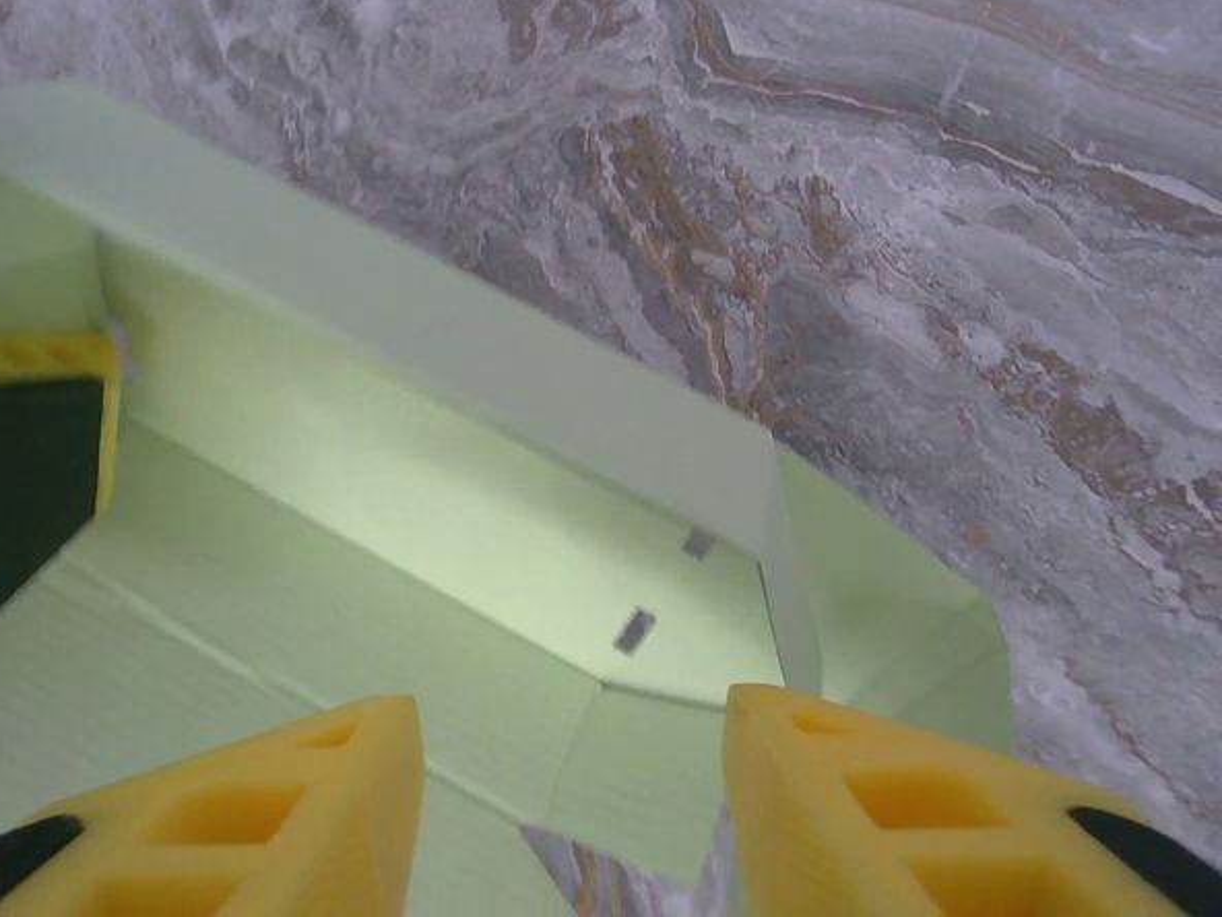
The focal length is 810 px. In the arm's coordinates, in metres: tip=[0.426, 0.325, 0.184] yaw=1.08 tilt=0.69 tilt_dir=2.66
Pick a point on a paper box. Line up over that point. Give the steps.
Paper box: pixel (393, 484)
Spot straight below the gripper: (575, 673)
Gap right in the image ≈ -0.042 m
Gap up in the image ≈ 0.046 m
Image right, in the arm's axes = (cos(yaw), sin(yaw)) = (cos(1.08), sin(1.08)) = (0.471, 0.882)
Image up, in the arm's axes = (-sin(yaw), cos(yaw)) = (-0.882, 0.471)
Move = gap right × image right + gap up × image up = -0.042 × (0.471, 0.882) + 0.046 × (-0.882, 0.471) = (-0.060, -0.015) m
Target = tip + move = (0.426, 0.325) + (-0.060, -0.015) = (0.366, 0.310) m
Length of the move = √((-0.060)² + (-0.015)²) = 0.062 m
Already lined up (within 0.02 m)? 0.062 ≥ 0.02, so no
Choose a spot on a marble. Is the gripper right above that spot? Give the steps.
Marble: pixel (880, 182)
Spot straight below the gripper: (575, 673)
Gap right in the image ≈ 0.111 m
Gap up in the image ≈ 0.163 m
Image right, in the arm's axes = (cos(yaw), sin(yaw)) = (cos(1.08), sin(1.08)) = (0.471, 0.882)
Image up, in the arm's axes = (-sin(yaw), cos(yaw)) = (-0.882, 0.471)
Move = gap right × image right + gap up × image up = 0.111 × (0.471, 0.882) + 0.163 × (-0.882, 0.471) = (-0.091, 0.175) m
Target = tip + move = (0.426, 0.325) + (-0.091, 0.175) = (0.335, 0.500) m
Length of the move = √((-0.091)² + 0.175²) = 0.197 m
Lined up (within 0.02 m)? 0.197 ≥ 0.02, so no
